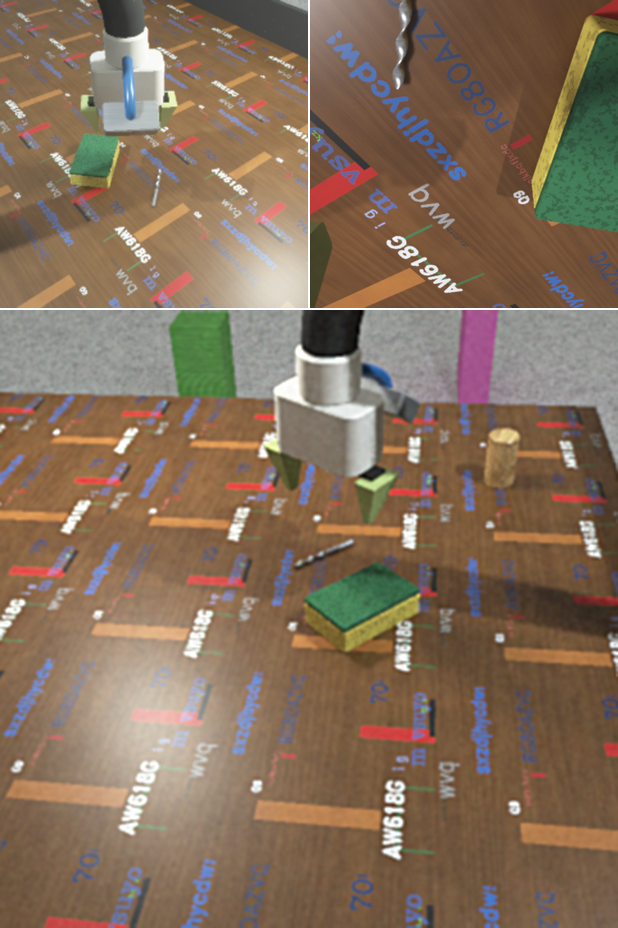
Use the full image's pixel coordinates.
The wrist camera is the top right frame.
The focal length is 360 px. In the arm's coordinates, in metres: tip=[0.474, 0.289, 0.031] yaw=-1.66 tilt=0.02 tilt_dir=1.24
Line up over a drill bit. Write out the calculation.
Drill bit: pixel (402, 42)
Where the gripper would land: (501, 82)
Error right in the image ≈ -0.046 m
Error up in the image ≈ 0.021 m
Image right, in the arm's axes = (cos(yaw), sin(yaw)) = (cos(-1.66), sin(-1.66)) = (-0.089, -0.996)
Image up, in the arm's axes = (-sin(yaw), cos(yaw)) = (0.996, -0.089)
Move = error right × image right + error up × image up = -0.046 × (-0.089, -0.996) + 0.021 × (0.996, -0.089) = (0.025, 0.044) m
New position = tip + move = (0.474, 0.289) + (0.025, 0.044) = (0.499, 0.333) m
Distance to move = √(0.025² + 0.044²) = 0.051 m
Already lined up (within 0.02 m)? 0.051 ≥ 0.02, so no
